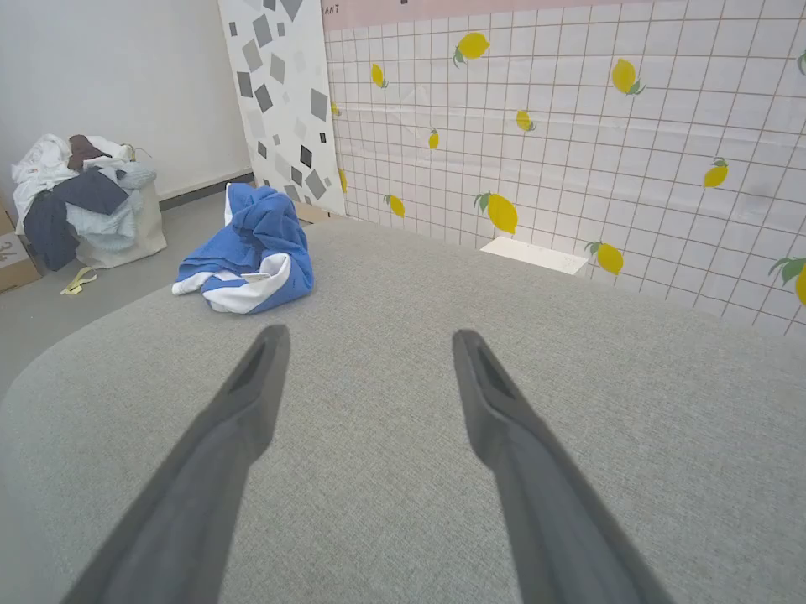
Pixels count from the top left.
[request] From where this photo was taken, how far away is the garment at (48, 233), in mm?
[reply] 1346 millimeters
